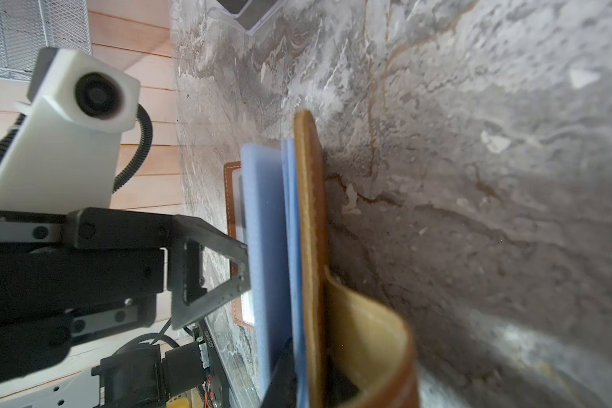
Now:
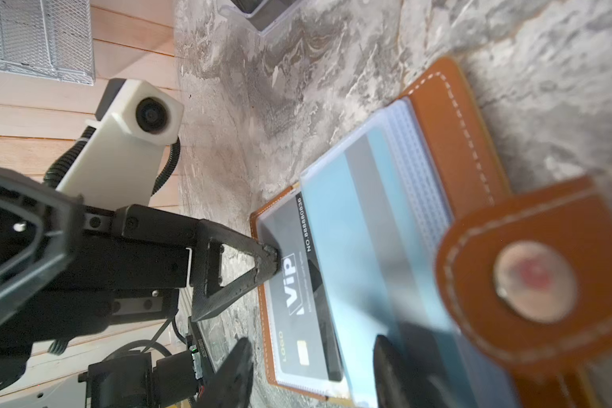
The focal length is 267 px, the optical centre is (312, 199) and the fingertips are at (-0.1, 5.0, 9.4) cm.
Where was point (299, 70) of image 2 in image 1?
[283, 66]
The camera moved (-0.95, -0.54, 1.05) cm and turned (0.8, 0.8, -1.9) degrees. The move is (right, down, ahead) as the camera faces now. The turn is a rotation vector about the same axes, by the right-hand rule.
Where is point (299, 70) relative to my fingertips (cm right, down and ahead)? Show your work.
Same point in image 1: (283, 66)
Lens distortion: small
Corrected for the turn = (283, 66) rotated by (-0.8, -0.8, 1.9) degrees = (284, 69)
Disparity in x = 284 - 299 = -15 px
Pixels from centre = 284 - 312 = -28 px
Depth = (focal length · move right - pixels from centre · move ahead) / disparity = (267 · (-0.95) - (-28) · 1.05) / (-15) = (-253.65 - (-29.4)) / (-15) = -224.25 / (-15) = 14.9 cm
Right of the camera ≈ -0.7 cm
Down from the camera ≈ -6.8 cm
Offset = (right, down, depth) - fingertips = (-0.7, -6.8, 14.9) - (-0.1, 5.0, 9.4) = (-0.6, -11.8, 5.5) cm
Between the fingers? no
